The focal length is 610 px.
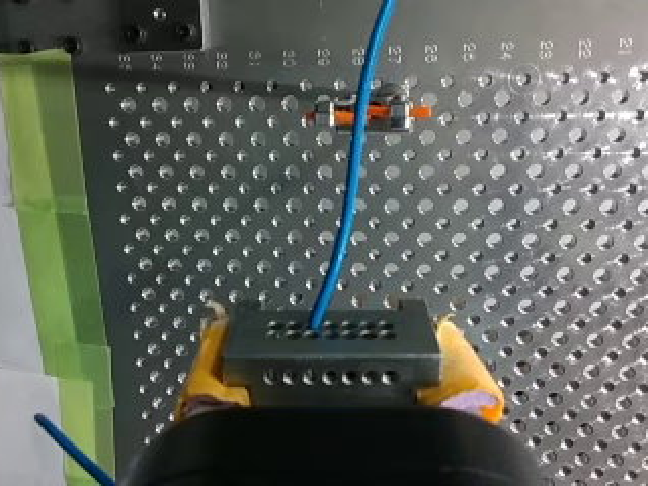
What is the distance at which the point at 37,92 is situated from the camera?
0.379 meters

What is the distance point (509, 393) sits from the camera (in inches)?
14.96

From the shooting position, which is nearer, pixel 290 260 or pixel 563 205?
pixel 563 205

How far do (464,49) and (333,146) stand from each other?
8.9cm

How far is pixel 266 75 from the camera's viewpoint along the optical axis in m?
0.356

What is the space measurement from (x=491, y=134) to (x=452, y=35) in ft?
0.189

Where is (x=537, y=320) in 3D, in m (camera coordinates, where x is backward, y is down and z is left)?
(-0.366, 0.047, -0.128)

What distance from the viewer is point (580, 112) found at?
33.5 centimetres

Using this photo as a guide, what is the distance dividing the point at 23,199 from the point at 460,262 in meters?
0.282

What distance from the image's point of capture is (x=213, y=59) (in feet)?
1.174

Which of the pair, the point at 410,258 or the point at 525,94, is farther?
the point at 410,258

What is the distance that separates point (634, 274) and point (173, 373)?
0.971 feet

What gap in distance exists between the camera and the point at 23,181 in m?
0.395

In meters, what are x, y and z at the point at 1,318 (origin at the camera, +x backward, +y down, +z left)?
(-0.424, 0.053, 0.225)

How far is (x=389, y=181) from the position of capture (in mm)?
359

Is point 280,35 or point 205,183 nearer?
point 280,35

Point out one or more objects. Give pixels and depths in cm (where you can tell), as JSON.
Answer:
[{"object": "cable", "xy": [349, 183]}, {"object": "orange-and-metal clip", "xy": [381, 112], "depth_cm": 19.5}, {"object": "grey connector", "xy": [331, 339]}]

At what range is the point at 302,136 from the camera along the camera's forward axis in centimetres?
36.1
